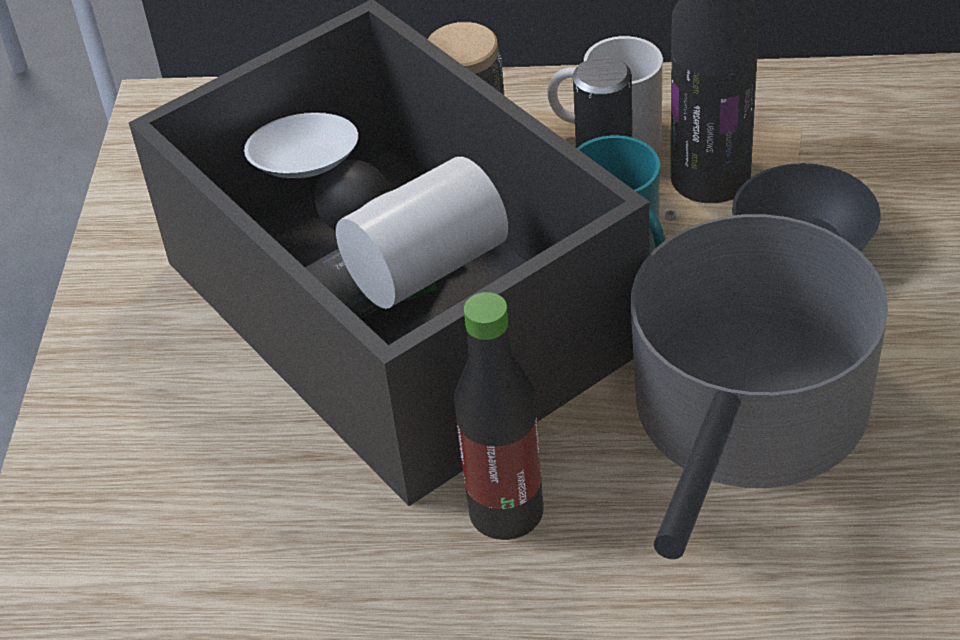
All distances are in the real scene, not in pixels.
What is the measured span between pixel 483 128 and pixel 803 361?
0.342 metres

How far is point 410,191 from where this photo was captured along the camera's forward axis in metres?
1.328

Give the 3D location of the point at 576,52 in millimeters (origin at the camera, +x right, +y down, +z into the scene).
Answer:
(110, -305, 1923)

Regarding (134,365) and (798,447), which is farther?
(134,365)

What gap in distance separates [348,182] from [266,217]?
16.5cm

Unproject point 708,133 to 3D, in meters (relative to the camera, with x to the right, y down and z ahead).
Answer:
(0.206, -0.168, 1.517)

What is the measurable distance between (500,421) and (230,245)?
1.012ft

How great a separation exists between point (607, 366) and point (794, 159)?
32.9cm

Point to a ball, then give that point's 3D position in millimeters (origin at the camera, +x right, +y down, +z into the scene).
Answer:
[347,190], at (-115, -113, 1465)

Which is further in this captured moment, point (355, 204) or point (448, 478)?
point (355, 204)

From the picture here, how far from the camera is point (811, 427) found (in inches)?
50.91

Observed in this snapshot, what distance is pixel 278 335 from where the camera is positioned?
1.409 meters

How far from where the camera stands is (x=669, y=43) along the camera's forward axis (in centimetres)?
190.8

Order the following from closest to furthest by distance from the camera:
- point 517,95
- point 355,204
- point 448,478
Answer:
point 448,478 < point 355,204 < point 517,95

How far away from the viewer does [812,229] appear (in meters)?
1.381

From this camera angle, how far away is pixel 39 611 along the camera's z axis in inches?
51.62

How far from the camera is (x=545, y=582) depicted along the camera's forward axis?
50.96 inches

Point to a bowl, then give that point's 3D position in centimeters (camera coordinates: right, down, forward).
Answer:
(301, 145), at (-16.1, -15.7, 152.0)

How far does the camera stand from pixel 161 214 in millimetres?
1513
